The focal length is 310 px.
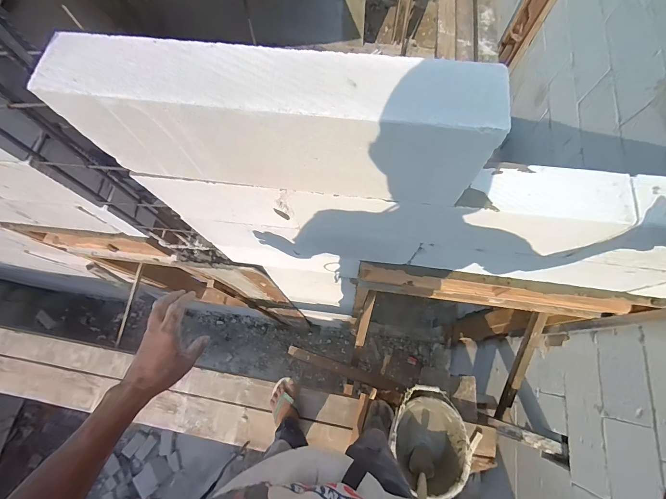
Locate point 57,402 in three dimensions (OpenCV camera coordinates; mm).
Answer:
(-1338, 744, 1522)

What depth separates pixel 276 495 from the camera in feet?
1.026

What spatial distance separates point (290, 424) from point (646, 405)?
119.3cm

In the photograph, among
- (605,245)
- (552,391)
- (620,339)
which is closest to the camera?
(605,245)

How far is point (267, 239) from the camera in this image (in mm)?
876

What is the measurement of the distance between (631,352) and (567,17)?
79.05 inches

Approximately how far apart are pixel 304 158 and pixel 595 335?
56.73 inches

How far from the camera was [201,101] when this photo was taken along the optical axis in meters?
0.384

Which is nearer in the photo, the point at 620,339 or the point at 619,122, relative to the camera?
the point at 620,339

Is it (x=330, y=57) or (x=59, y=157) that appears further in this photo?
(x=59, y=157)

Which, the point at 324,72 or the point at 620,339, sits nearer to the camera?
the point at 324,72

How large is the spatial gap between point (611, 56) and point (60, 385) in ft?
10.123

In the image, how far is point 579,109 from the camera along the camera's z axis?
163.9cm

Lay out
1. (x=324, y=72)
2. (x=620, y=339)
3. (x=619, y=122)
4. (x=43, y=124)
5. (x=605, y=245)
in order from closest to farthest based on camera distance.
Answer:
(x=324, y=72), (x=43, y=124), (x=605, y=245), (x=620, y=339), (x=619, y=122)

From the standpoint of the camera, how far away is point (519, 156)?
6.645 feet

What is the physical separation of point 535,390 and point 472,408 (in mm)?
479

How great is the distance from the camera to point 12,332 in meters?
1.677

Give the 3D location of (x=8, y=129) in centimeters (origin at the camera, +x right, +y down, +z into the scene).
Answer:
(-57.7, -21.4, 55.8)

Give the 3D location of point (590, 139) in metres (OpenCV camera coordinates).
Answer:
(1.256, -0.536, 1.526)

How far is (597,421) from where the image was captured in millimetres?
1198

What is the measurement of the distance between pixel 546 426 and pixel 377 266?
127.3 centimetres

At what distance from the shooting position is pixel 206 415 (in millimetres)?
1364

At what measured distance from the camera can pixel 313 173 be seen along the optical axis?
506mm
